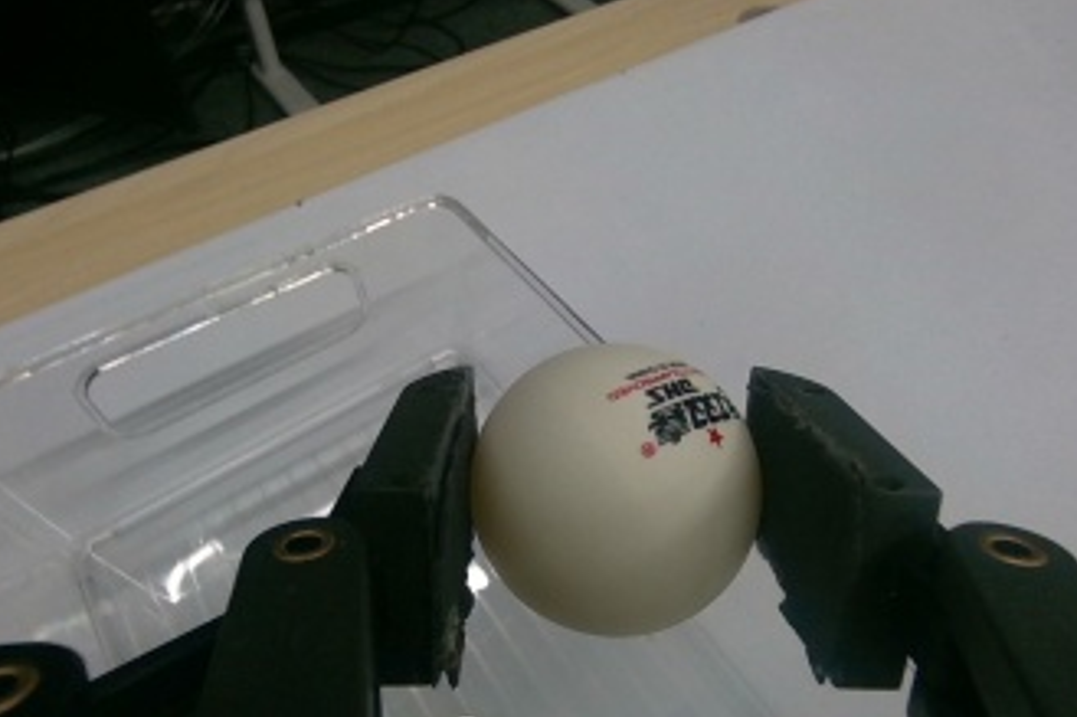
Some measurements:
Question: Estimate the white ping-pong ball's real width, not how big it looks in the image.
Answer: 3.3 cm

Question: The white ping-pong ball — depth?
(A) 4.4 cm
(B) 7.2 cm
Answer: B

